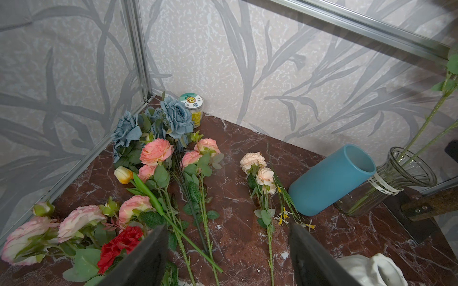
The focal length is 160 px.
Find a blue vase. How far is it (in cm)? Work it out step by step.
Location: (331, 179)
Opposite edges: (294, 204), (367, 154)
Apparent span = sqrt((367 - 294)**2 + (204 - 154)**2) = 88 px
Actual span ~ 21.1 cm
Distance = focal length * actual span / apparent span = 160 * 21.1 / 88 = 38.4 cm
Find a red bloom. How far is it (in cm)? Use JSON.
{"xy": [126, 240], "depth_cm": 26.9}
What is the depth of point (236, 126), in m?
0.631
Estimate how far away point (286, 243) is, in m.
0.413
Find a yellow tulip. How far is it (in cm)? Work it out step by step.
Location: (124, 175)
Opposite edges: (117, 168), (130, 180)
Apparent span = sqrt((130 - 117)**2 + (180 - 168)**2) = 18 px
Actual span ~ 4.2 cm
Distance = focal length * actual span / apparent span = 160 * 4.2 / 18 = 37.3 cm
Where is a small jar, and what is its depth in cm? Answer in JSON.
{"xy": [193, 100], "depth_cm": 53.3}
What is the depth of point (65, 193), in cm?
37.0
